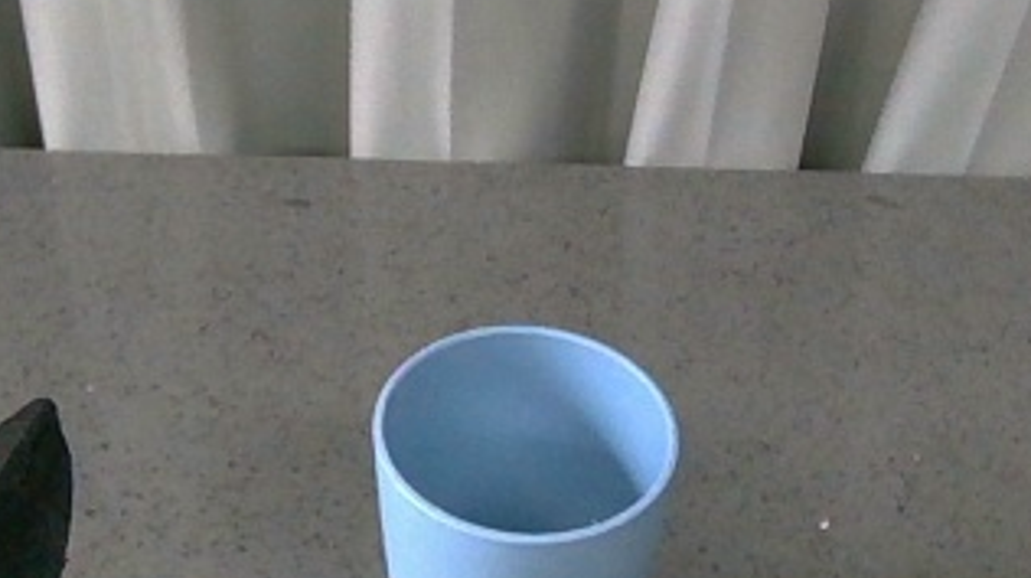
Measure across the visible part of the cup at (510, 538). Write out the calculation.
Physical size ≈ 6.8 cm
Edge pixels: (383, 538), (657, 538)
Size in pixels = 657 - 383 = 274 px
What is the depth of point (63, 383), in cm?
50.1
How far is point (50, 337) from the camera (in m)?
0.525
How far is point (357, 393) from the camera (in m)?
0.502
